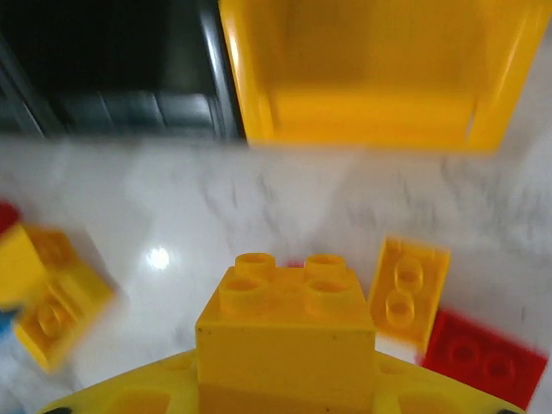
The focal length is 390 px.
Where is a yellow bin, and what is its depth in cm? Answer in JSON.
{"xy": [380, 63], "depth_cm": 21.6}
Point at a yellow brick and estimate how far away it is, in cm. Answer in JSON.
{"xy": [17, 264], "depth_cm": 22.2}
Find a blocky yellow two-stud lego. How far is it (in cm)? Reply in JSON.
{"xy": [407, 287], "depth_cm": 18.8}
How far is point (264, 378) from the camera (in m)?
0.069
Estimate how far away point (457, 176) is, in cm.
20.6
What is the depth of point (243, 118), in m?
0.189
